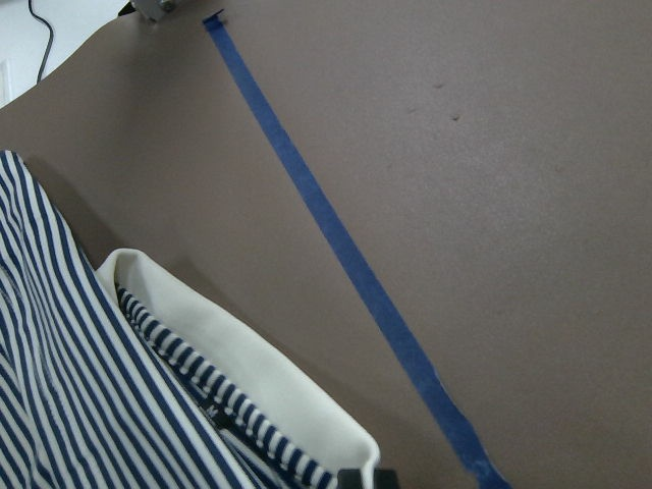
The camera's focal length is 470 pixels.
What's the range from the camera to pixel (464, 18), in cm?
23.7
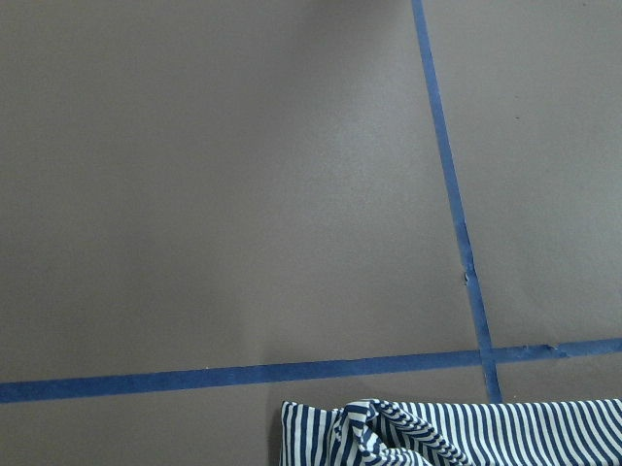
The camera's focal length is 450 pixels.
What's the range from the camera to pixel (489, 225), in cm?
33.0
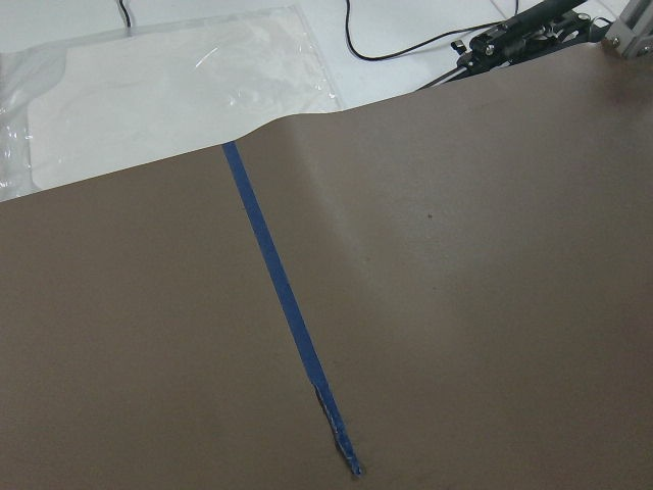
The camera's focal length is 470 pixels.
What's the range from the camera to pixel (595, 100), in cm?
41.4
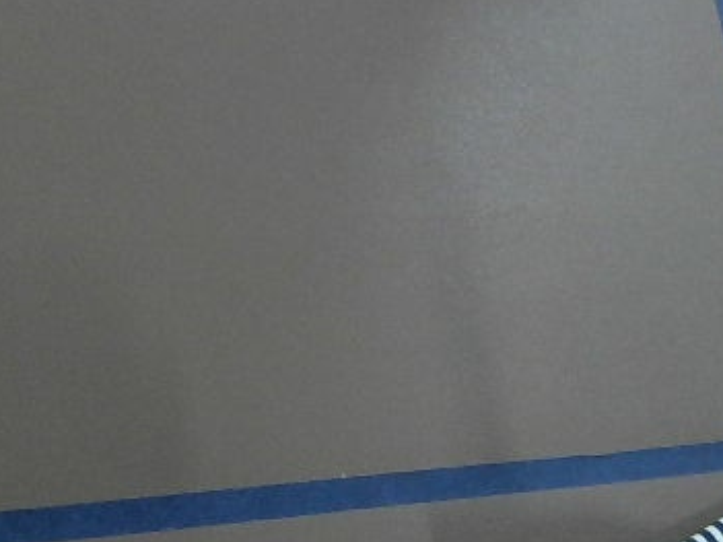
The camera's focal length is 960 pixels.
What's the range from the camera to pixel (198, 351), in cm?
30.0
